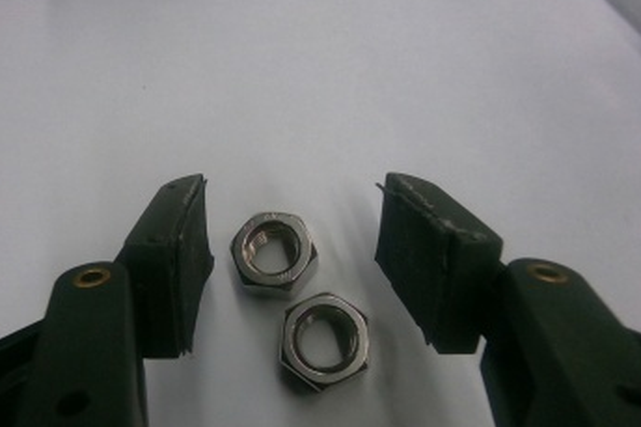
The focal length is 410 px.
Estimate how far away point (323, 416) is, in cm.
9.9
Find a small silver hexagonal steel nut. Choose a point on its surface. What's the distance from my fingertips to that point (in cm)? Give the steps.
Where the fingertips would meet: at (297, 241), depth ≈ 11.2 cm
Small silver hexagonal steel nut: at (325, 306), depth ≈ 9.9 cm
Forward = object depth − fingertip depth = 9.9 − 11.2 = -1.3 cm
Right of the fingertips ≈ 0.6 cm
Down from the fingertips ≈ 1.5 cm
Straight-line distance = √(forward² + right² + down²) = √((-1.3)² + 0.6² + 1.5²) = 2.1 cm
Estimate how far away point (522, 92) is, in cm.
12.9
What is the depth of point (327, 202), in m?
0.123
